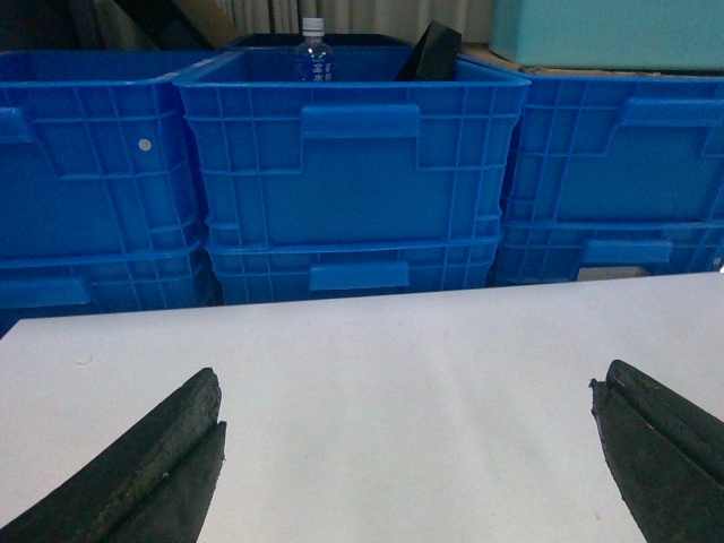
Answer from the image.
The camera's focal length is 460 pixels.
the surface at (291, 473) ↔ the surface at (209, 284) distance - 10.3 in
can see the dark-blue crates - 1
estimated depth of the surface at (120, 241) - 17.1 in
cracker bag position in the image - not in frame
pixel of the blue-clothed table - not in frame
